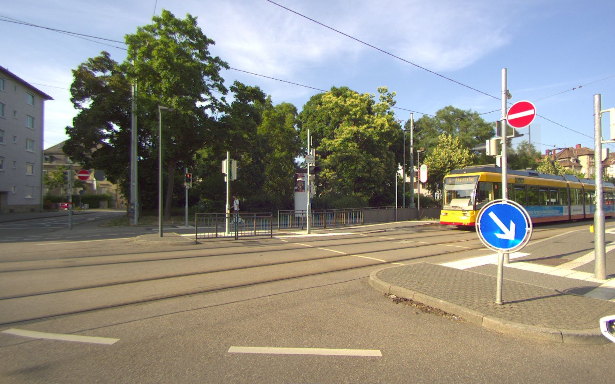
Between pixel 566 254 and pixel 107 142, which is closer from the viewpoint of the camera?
pixel 566 254

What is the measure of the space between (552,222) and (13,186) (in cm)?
5373

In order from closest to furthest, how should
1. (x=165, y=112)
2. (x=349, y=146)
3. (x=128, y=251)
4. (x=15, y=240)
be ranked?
(x=128, y=251) → (x=15, y=240) → (x=165, y=112) → (x=349, y=146)

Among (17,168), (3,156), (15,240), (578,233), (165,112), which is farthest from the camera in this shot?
(17,168)

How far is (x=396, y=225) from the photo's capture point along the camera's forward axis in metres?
16.1

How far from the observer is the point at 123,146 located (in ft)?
79.0

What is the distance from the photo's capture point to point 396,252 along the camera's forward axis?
28.0 ft

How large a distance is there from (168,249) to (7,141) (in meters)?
41.9

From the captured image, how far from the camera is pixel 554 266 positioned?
6795mm

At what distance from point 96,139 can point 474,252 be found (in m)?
26.4

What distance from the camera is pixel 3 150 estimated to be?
1401 inches

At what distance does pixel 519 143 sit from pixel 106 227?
18.0 metres

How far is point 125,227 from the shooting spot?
16.7 meters

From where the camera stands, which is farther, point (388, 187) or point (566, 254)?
point (388, 187)

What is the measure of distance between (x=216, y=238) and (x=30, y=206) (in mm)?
44600

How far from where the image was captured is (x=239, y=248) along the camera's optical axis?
918 centimetres

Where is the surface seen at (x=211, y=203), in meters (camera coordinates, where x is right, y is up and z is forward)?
(-7.00, -0.59, 22.43)

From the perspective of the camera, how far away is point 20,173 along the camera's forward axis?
3880 centimetres

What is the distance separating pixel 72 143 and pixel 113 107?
369 centimetres

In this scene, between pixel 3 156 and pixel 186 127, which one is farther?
pixel 3 156

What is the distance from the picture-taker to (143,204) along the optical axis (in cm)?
2992

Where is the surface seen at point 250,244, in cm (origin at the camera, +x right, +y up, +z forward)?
(-186, -150, 979)

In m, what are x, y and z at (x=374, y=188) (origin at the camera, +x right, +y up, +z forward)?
(6.29, 0.52, 30.71)
